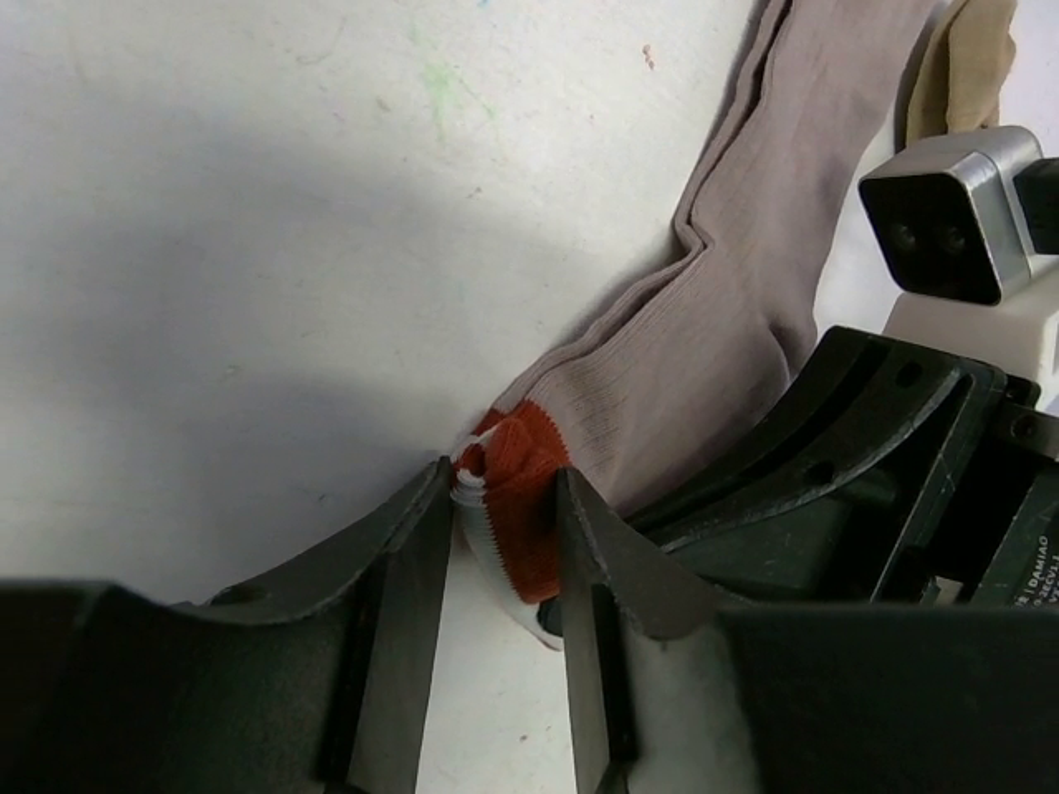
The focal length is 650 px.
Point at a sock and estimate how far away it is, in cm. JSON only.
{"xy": [968, 57], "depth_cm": 24.3}
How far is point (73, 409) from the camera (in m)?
0.100
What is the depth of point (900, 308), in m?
0.205
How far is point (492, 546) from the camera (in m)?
0.154
